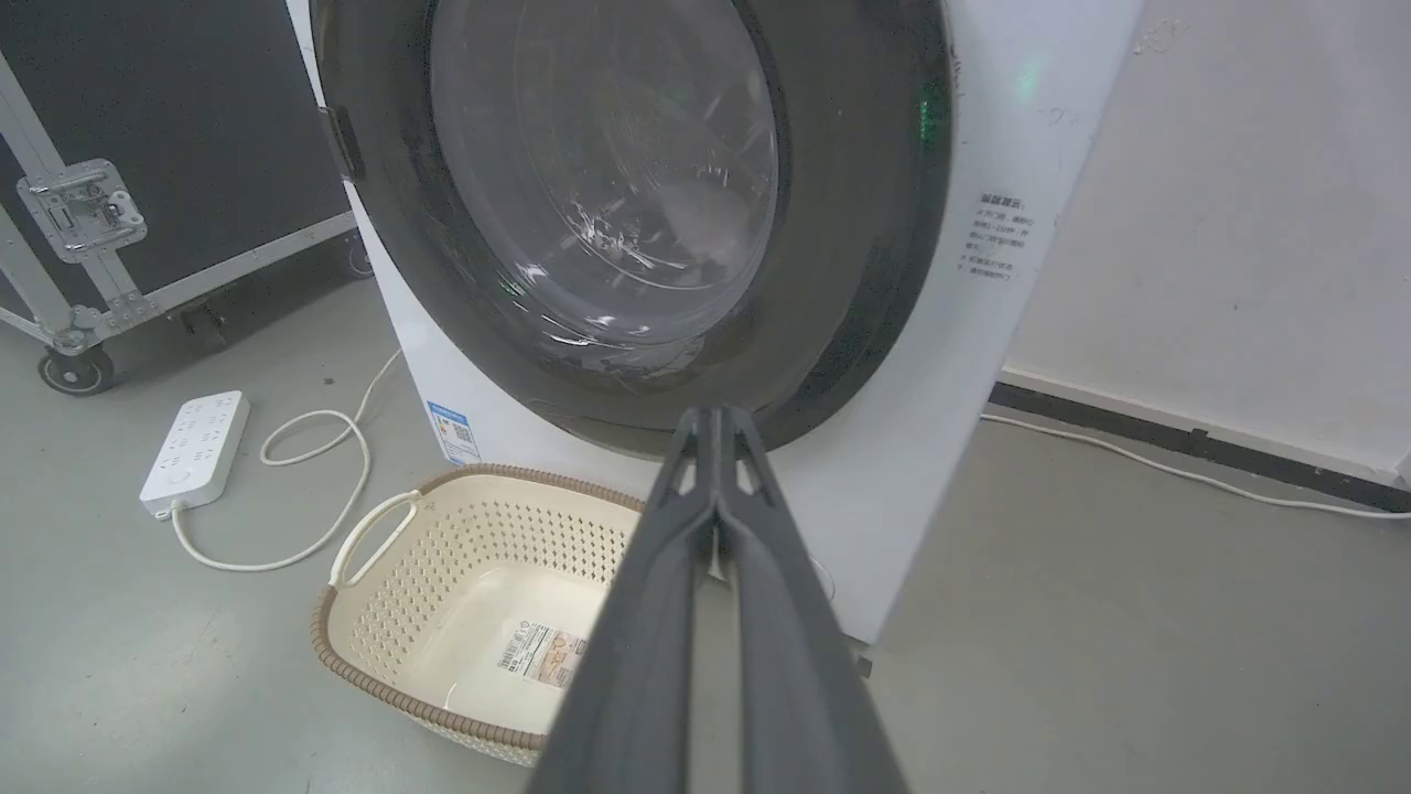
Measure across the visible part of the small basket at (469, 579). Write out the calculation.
Real size ≈ 25.1 cm
Edges: (412, 718), (516, 468)
Size in pixels = √((516 − 412)² + (718 − 468)²) = 271 px
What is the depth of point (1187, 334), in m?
0.736
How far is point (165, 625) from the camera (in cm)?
59.5
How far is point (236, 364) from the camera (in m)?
1.011
